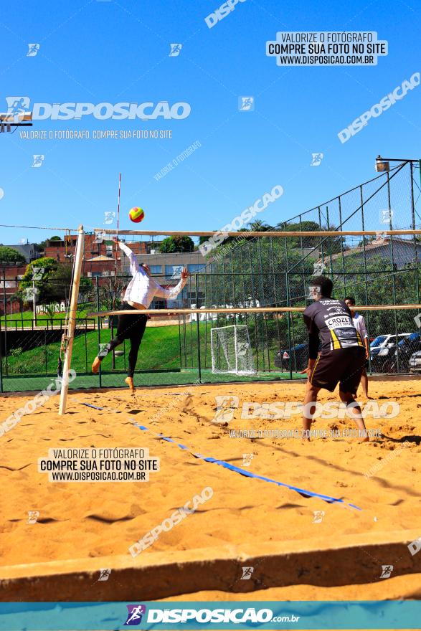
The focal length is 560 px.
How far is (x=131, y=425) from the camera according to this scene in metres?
6.19

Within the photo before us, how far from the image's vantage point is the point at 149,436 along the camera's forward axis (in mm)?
5477

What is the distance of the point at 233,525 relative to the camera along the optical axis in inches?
120

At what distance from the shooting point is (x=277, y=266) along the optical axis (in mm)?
21828

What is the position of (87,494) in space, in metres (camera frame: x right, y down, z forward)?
(-0.79, 1.16, 3.66)

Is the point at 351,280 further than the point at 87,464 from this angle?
Yes

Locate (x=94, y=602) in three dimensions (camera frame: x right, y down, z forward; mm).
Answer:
(-490, 1210, 2379)

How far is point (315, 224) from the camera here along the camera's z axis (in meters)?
21.9

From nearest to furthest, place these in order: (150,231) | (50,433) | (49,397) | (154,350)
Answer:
(50,433) < (150,231) < (49,397) < (154,350)

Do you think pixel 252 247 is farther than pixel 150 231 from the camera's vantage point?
Yes

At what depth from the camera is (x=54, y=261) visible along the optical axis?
2692 inches

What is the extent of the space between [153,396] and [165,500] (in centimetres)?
617

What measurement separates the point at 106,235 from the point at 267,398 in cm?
357

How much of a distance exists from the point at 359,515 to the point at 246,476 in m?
1.05

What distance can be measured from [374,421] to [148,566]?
4321 mm

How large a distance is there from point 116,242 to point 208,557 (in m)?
5.59

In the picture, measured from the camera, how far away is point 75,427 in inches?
236

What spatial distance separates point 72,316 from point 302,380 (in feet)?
24.9

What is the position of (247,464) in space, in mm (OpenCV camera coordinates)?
(287, 1147, 4352)

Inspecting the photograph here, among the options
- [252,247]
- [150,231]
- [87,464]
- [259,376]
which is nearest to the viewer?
[87,464]

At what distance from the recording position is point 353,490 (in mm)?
3631

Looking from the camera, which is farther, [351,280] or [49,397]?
[351,280]

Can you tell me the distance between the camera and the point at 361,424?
17.4 ft
